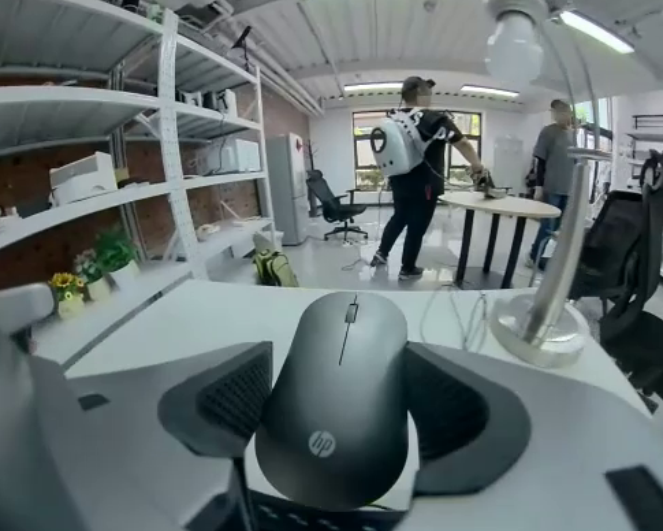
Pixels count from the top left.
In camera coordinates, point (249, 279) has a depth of 1.7 meters.
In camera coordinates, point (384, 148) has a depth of 1.3 meters.
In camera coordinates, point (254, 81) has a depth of 1.3 meters.
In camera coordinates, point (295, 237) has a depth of 2.8 meters.
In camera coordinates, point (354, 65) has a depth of 2.5 meters.
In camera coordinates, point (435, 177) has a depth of 1.4 meters.
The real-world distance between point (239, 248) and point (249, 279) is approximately 0.9 meters.
